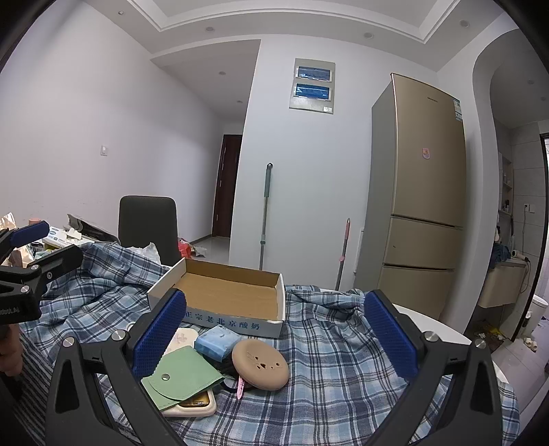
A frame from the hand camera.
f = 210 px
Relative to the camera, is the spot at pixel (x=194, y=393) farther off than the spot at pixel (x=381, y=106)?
no
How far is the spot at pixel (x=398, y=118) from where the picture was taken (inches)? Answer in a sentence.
It's roughly 32.9 in from the lens.
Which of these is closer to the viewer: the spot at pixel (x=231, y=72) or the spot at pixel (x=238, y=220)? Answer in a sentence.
The spot at pixel (x=238, y=220) sits closer.
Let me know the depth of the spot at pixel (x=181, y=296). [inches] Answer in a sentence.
It's 4.0 in away.
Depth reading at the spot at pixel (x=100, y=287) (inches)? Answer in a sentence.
I'd estimate 12.1 in.
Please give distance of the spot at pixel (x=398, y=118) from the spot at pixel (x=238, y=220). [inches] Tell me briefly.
Straight line: 48.3 in.
